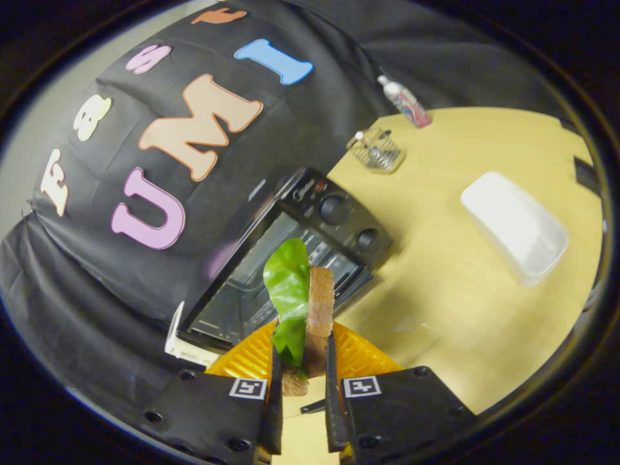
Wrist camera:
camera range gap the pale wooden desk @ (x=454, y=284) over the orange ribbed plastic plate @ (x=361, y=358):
11.4 cm
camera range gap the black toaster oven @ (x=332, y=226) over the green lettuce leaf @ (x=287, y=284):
9.8 cm
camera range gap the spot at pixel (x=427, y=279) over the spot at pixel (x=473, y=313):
7.9 cm
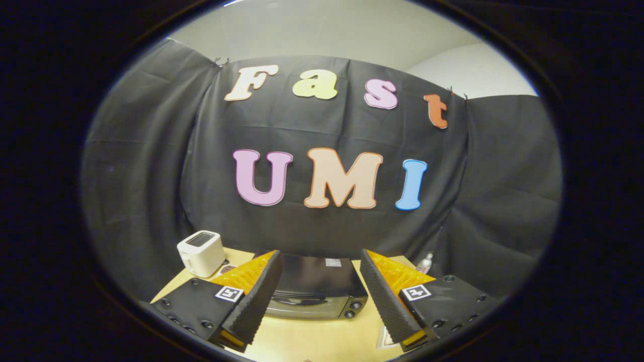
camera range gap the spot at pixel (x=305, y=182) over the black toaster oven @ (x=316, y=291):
40.0 cm
